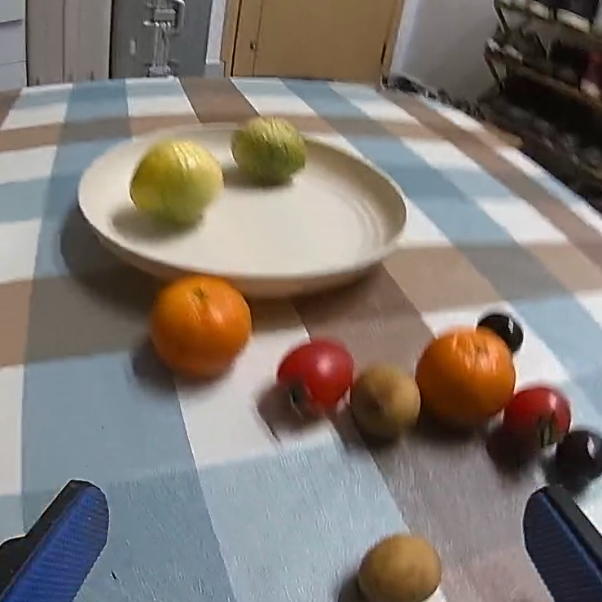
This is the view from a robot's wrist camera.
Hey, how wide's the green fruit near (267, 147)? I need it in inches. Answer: 1.8 in
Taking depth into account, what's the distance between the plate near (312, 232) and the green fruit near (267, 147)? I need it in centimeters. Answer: 6.9 cm
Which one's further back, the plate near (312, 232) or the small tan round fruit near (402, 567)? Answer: The plate
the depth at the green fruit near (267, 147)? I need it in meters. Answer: 0.313 m
